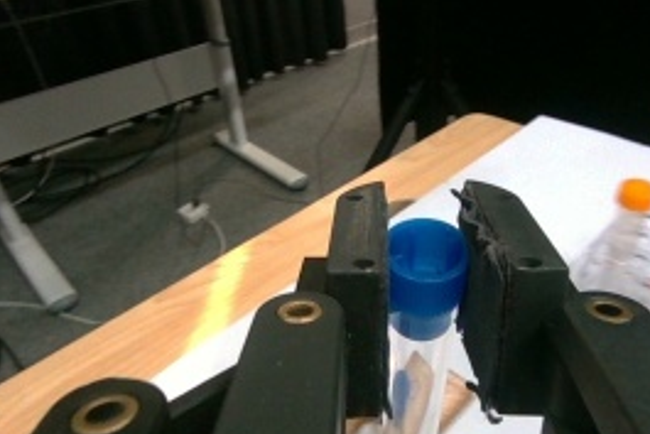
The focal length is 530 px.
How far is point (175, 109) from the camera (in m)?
2.20
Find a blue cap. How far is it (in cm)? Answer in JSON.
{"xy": [425, 241], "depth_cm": 9.7}
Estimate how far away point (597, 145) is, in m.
0.60
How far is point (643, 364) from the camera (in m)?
0.06
